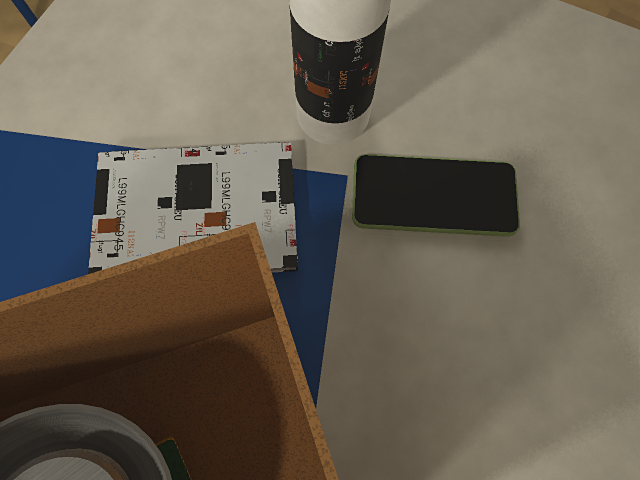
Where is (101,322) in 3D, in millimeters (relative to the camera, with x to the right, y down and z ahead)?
(-129, 49, 297)

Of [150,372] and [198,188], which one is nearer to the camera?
[150,372]

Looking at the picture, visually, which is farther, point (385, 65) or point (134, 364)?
point (385, 65)

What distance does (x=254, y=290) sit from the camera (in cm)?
34.6

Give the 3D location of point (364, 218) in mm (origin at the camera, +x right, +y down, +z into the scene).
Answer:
(42, -20, 476)

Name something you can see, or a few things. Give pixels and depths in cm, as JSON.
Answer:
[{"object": "book", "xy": [192, 200], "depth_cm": 47.3}]

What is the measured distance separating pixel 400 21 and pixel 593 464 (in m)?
0.473

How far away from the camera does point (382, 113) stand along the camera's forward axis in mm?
522

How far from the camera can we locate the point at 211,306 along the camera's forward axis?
0.347 meters

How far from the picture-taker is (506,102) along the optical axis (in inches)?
20.78

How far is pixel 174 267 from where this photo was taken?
0.833 ft

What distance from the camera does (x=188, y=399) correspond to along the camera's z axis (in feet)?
1.399

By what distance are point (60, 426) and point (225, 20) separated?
1.429ft

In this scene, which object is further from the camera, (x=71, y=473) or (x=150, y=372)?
(x=150, y=372)

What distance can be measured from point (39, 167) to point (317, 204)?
27.8 centimetres

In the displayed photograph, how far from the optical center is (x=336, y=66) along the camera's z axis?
394 millimetres

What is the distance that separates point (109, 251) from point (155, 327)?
14.1 centimetres

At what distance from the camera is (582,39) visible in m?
0.555
